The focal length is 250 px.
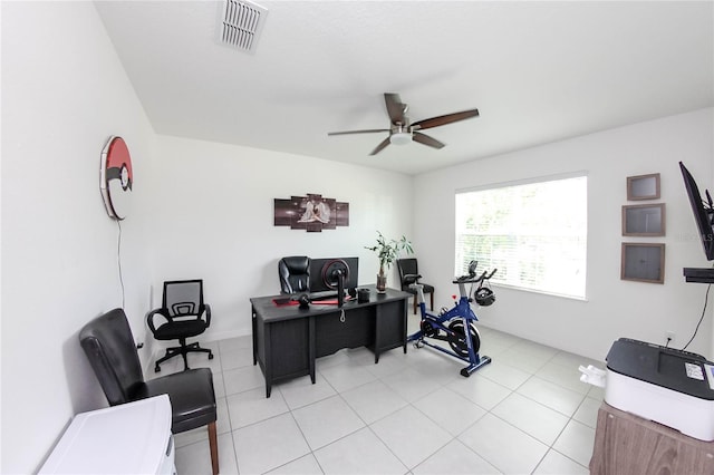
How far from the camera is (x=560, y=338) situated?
315 cm

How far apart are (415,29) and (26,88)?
1745 millimetres

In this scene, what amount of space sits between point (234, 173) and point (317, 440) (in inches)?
126

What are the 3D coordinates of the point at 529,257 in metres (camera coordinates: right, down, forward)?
(2.44, 0.28, 3.50)

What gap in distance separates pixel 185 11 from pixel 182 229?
2.46 metres

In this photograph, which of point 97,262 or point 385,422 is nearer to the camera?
point 97,262

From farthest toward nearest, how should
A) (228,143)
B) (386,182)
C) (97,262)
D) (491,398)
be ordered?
(386,182)
(228,143)
(491,398)
(97,262)

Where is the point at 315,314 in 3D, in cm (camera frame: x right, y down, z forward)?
(-39, 72, 229)

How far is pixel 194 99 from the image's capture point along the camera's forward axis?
2.23 m

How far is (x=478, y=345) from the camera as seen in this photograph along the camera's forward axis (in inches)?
109

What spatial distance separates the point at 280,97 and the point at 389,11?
1.20m

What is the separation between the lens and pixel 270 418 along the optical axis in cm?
194

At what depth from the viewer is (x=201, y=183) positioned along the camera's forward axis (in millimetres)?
3227

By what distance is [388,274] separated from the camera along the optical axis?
4836mm

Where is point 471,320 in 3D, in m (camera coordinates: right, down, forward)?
(1.27, 0.92, 2.74)

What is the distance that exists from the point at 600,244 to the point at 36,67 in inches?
177

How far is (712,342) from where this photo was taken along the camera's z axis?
2.23 metres

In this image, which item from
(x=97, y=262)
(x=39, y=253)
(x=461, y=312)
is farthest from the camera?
(x=461, y=312)

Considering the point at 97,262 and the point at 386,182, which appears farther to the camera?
the point at 386,182

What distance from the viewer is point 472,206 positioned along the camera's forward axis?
4215 millimetres

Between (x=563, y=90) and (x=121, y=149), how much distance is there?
11.1 ft

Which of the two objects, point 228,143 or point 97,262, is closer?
point 97,262

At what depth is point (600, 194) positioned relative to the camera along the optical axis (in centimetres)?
285
